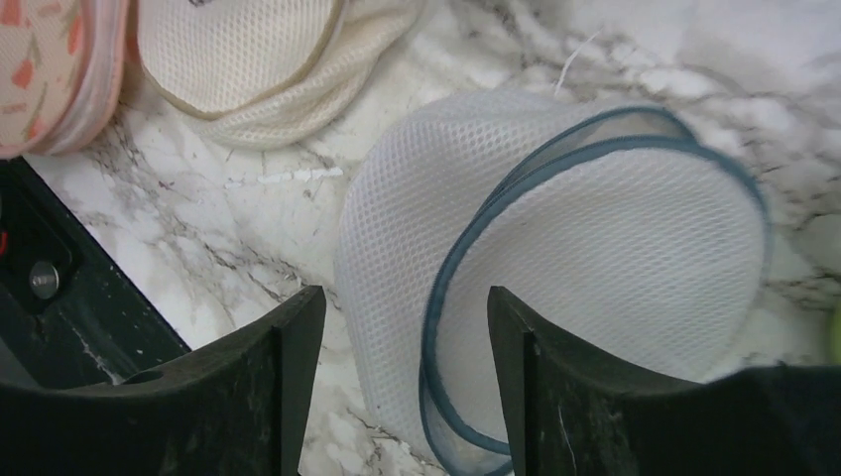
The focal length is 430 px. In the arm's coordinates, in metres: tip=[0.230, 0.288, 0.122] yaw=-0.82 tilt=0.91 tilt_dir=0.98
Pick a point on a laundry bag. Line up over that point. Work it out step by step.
Laundry bag: at (62, 35)
Going straight down, the gripper lands at: (461, 272)
Error right in the image ≈ -0.275 m
Error up in the image ≈ 0.163 m
Image right, in the arm's axes = (cos(yaw), sin(yaw)) = (cos(-0.82), sin(-0.82)) = (0.682, -0.731)
Image up, in the arm's axes = (-sin(yaw), cos(yaw)) = (0.731, 0.682)
Move = error right × image right + error up × image up = -0.275 × (0.682, -0.731) + 0.163 × (0.731, 0.682) = (-0.068, 0.312) m
Goal = tip + move = (0.230, 0.288) + (-0.068, 0.312) = (0.162, 0.600) m
Distance to move = √((-0.068)² + 0.312²) = 0.319 m
Already lined up (within 0.02 m)? 0.319 ≥ 0.02, so no
